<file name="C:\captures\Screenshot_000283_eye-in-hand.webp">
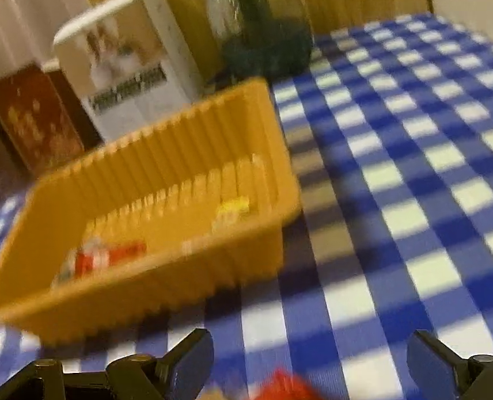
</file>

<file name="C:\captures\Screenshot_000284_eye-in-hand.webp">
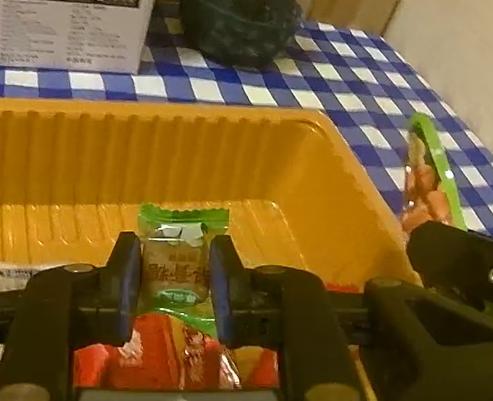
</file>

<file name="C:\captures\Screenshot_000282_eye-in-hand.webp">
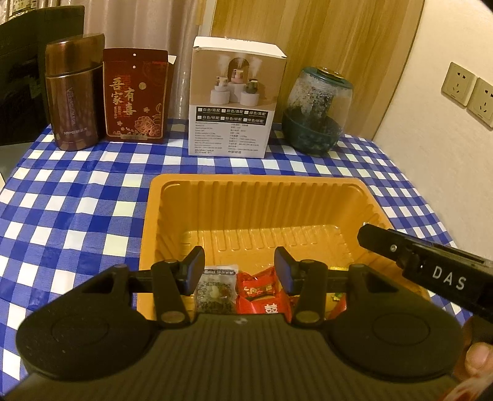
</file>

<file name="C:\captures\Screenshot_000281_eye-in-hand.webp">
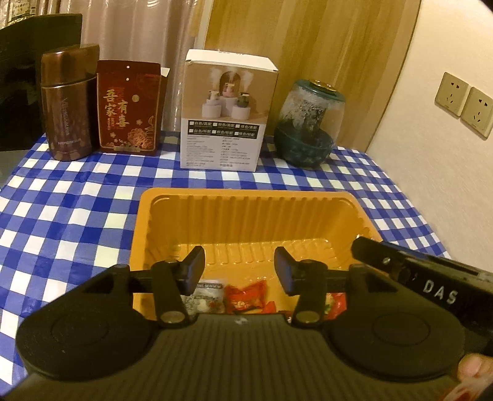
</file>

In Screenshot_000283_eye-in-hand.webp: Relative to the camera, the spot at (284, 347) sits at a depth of 24.3 centimetres.
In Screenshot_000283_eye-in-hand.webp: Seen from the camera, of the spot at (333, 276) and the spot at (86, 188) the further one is the spot at (86, 188).
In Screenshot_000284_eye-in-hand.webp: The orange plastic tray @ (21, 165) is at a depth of 29.9 centimetres.
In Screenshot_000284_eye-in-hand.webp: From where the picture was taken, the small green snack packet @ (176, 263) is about 15.7 centimetres away.
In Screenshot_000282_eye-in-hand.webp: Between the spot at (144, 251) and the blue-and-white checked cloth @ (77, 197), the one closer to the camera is the spot at (144, 251).
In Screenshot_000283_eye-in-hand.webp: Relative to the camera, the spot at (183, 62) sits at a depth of 56.3 centimetres.
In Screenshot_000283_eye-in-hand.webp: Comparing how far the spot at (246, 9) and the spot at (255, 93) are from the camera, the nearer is the spot at (255, 93).
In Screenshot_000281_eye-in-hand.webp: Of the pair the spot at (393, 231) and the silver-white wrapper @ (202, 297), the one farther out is the spot at (393, 231).
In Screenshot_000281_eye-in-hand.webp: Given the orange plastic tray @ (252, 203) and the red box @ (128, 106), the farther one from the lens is the red box.
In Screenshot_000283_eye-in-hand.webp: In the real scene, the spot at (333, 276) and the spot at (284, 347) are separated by 5.9 centimetres, point to point.
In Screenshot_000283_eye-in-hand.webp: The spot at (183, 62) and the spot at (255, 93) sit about 22.1 centimetres from each other.
